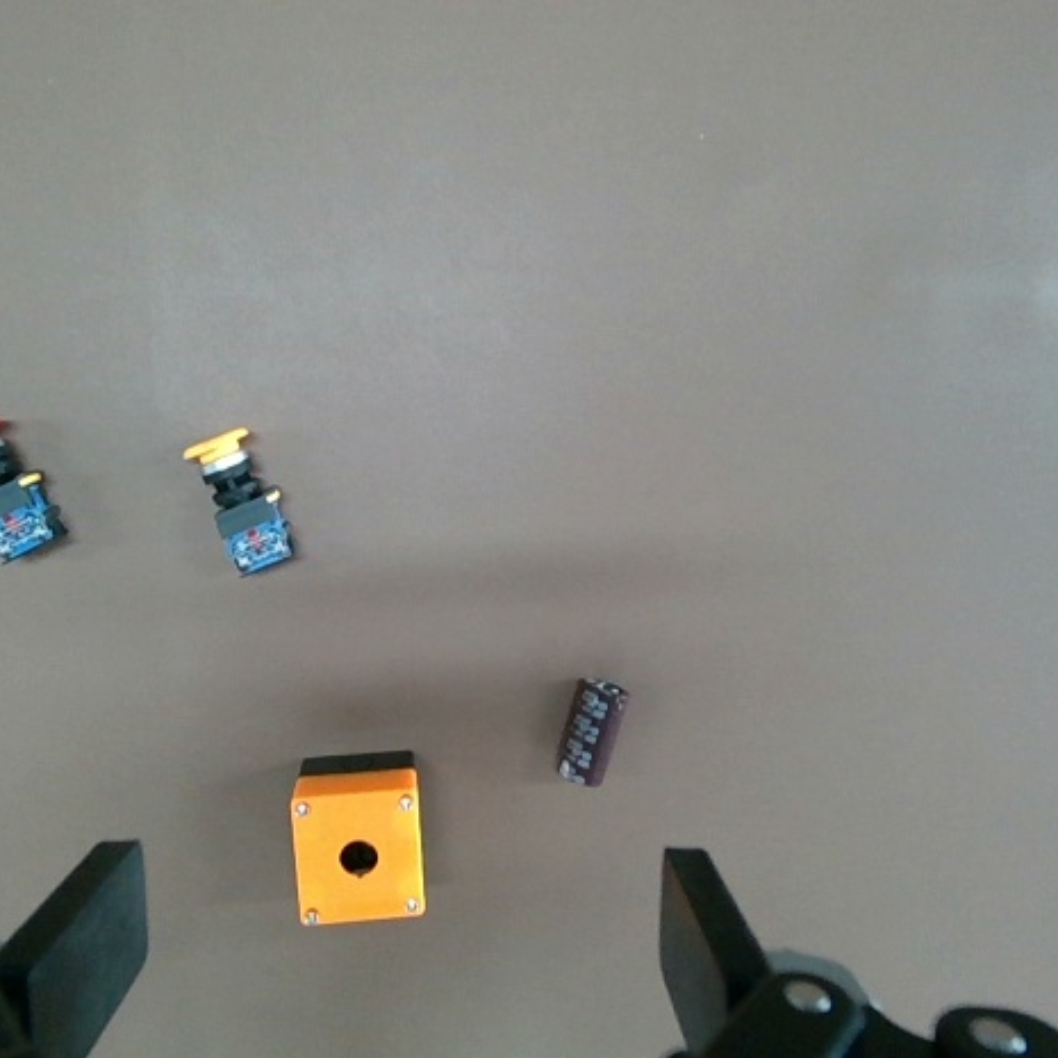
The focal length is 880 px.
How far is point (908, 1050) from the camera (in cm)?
10.2
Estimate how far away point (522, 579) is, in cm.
54.9
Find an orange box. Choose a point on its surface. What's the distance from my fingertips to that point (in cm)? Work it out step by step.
Where the fingertips would meet: at (411, 870), depth ≈ 16.4 cm
Orange box: at (356, 802), depth ≈ 49.8 cm
Forward = object depth − fingertip depth = 49.8 − 16.4 = 33.4 cm
Right of the fingertips ≈ -5.4 cm
Down from the fingertips ≈ 8.3 cm
Total distance = √(forward² + right² + down²) = √(33.4² + (-5.4)² + 8.3²) = 34.8 cm
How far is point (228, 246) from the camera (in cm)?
50.4
